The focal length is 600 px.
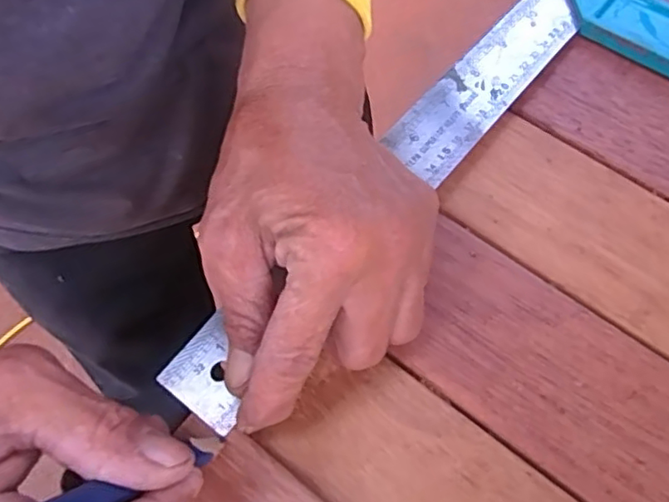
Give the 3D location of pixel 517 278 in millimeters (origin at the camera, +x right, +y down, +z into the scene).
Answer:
(80, 12, 253)

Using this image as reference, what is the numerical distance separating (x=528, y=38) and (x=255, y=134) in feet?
0.556

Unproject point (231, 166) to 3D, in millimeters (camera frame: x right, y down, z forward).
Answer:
(-34, -30, 218)

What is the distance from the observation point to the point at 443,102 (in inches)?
11.28

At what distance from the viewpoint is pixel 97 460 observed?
0.603ft

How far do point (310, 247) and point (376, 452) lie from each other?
89mm

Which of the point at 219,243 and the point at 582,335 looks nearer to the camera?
the point at 219,243

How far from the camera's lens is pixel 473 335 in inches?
9.64

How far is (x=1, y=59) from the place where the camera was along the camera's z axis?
0.261 m

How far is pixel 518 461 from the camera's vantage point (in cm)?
22.0

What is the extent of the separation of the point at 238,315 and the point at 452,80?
0.514 feet

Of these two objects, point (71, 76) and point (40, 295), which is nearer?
point (71, 76)

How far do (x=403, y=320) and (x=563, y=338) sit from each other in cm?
7.0

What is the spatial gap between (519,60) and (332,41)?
111mm

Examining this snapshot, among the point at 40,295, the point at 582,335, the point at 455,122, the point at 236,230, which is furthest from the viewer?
the point at 40,295

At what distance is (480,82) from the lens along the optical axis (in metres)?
0.289

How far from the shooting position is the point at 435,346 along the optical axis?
24.5 cm

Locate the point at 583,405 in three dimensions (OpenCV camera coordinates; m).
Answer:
(0.099, 0.061, 0.225)

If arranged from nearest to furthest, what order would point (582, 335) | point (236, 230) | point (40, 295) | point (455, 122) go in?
point (236, 230) < point (582, 335) < point (455, 122) < point (40, 295)

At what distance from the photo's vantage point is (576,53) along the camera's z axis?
0.305 metres

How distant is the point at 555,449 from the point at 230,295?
0.441 feet

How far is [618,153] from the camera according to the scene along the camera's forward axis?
273mm

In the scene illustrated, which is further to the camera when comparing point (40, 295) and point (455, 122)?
point (40, 295)
